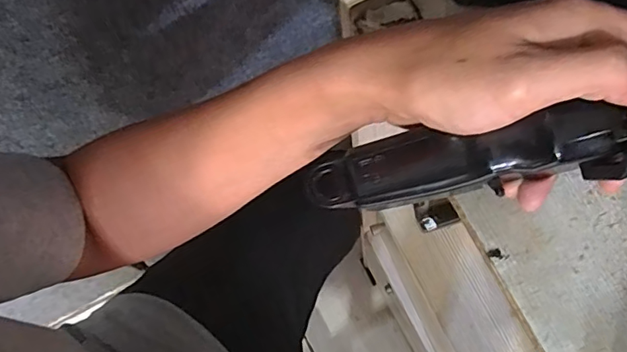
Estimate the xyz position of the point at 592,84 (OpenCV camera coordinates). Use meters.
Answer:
(0.110, -0.036, 0.199)

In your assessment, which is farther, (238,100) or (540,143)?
(238,100)

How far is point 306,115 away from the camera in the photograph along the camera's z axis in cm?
27.6

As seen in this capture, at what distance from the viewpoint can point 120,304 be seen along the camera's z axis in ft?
1.887

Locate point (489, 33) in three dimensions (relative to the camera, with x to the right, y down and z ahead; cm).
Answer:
(7.3, -5.9, 21.4)

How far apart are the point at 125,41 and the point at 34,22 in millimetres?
85

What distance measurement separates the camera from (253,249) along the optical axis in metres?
0.627

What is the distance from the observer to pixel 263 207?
0.628 m

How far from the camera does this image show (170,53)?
58.7cm

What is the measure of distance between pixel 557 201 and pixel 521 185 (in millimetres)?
25

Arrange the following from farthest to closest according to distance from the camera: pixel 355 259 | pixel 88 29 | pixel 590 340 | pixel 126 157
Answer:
pixel 355 259, pixel 88 29, pixel 126 157, pixel 590 340

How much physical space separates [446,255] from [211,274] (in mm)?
280

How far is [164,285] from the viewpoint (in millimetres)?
615

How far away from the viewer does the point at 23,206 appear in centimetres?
31.8

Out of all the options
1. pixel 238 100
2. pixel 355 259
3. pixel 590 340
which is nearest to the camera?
pixel 590 340

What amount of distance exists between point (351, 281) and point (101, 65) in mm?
732

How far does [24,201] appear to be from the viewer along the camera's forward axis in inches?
12.58

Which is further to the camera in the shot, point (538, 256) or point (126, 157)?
point (126, 157)

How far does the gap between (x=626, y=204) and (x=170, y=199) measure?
0.264m

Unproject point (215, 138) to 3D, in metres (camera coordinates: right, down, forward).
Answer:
(-0.055, -0.021, 0.305)

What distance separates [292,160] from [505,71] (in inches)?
5.48

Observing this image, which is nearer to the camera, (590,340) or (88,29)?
(590,340)

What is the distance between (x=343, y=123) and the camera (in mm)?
279
